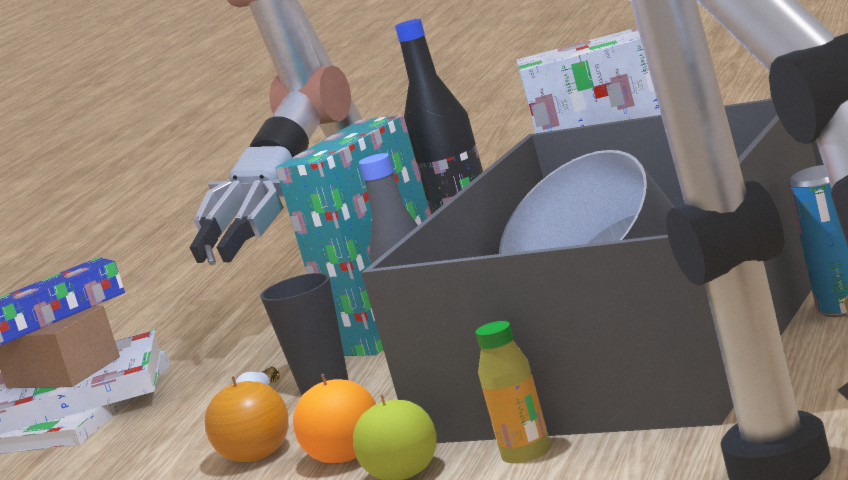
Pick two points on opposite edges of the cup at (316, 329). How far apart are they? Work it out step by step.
Real size ≈ 6.2 cm
Endpoints: (279, 342), (337, 322)
Size in the image = √((337 − 279)² + (342 − 322)²) = 61 px
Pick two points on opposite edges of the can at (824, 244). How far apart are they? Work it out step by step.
Real size ≈ 14.0 cm
Endpoints: (807, 168), (840, 316)
Size in the image = √((840 − 807)² + (316 − 168)²) = 152 px
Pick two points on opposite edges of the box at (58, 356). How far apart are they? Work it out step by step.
Real size ≈ 6.9 cm
Endpoints: (46, 326), (71, 386)
Size in the image = √((71 − 46)² + (386 − 326)²) = 65 px
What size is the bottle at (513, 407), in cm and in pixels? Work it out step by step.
Real size ≈ 12.2 cm
Endpoints: (491, 323), (528, 460)
Size in the image = √((528 − 491)² + (460 − 323)²) = 142 px
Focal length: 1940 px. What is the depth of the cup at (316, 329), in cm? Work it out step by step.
Depth = focal length × real size ÷ size in the image = 1940 × 6.2 ÷ 61 = 197.2 cm
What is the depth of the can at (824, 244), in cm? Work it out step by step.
Depth = focal length × real size ÷ size in the image = 1940 × 14.0 ÷ 152 = 178.7 cm
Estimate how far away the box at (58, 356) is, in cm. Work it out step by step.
Depth = focal length × real size ÷ size in the image = 1940 × 6.9 ÷ 65 = 205.9 cm
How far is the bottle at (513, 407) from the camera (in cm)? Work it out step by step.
Depth = focal length × real size ÷ size in the image = 1940 × 12.2 ÷ 142 = 166.7 cm
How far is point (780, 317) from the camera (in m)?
1.788
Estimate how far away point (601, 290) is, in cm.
162.7
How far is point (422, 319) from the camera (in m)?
1.714
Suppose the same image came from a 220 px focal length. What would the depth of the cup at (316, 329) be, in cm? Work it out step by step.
Depth = focal length × real size ÷ size in the image = 220 × 6.2 ÷ 61 = 22.4 cm
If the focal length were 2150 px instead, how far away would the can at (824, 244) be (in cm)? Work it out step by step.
Depth = focal length × real size ÷ size in the image = 2150 × 14.0 ÷ 152 = 198.0 cm
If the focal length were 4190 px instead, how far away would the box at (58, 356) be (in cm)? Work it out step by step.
Depth = focal length × real size ÷ size in the image = 4190 × 6.9 ÷ 65 = 444.8 cm
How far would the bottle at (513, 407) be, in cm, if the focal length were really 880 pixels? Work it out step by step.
Depth = focal length × real size ÷ size in the image = 880 × 12.2 ÷ 142 = 75.6 cm
